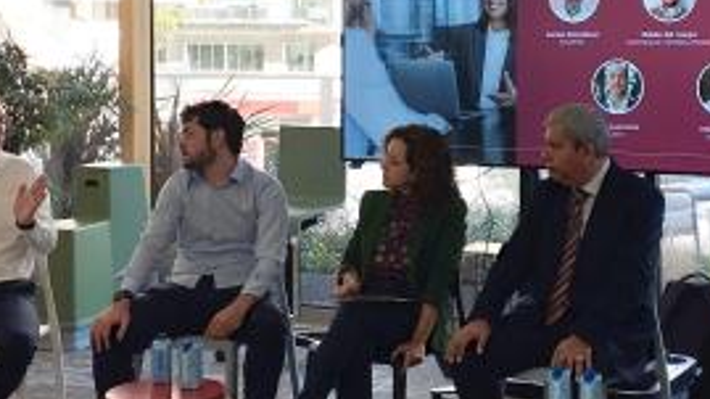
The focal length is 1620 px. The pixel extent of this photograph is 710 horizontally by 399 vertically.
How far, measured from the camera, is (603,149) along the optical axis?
14.3 feet

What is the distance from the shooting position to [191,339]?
486 cm

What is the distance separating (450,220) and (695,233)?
193 cm

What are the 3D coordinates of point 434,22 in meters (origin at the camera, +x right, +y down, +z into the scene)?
(0.28, -0.62, 5.71)

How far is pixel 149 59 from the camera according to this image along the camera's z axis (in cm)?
793

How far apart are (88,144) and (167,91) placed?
0.45 m

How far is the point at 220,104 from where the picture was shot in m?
5.07

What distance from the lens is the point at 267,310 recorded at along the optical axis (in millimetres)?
4862

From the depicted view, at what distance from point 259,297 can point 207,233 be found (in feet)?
1.03

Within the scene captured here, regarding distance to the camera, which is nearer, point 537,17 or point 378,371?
point 537,17

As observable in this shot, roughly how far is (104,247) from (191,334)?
2.38m

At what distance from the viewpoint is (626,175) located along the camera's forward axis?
4.35 metres

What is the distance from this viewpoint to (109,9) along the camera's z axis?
7.97 metres

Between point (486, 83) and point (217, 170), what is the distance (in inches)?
43.0

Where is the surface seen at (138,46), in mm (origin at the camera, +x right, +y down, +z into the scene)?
(-1022, -727, 7890)

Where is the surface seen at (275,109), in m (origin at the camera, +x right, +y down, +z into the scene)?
(-0.36, -0.41, 7.51)

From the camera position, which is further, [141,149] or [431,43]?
[141,149]

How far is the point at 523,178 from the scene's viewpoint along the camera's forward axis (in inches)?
221

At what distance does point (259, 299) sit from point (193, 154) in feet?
1.63

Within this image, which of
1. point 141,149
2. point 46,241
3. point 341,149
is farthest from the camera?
point 141,149

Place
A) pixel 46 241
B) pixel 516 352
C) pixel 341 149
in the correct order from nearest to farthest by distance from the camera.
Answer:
pixel 516 352
pixel 46 241
pixel 341 149

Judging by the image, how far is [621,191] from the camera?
431cm

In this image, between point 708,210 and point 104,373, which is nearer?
point 104,373
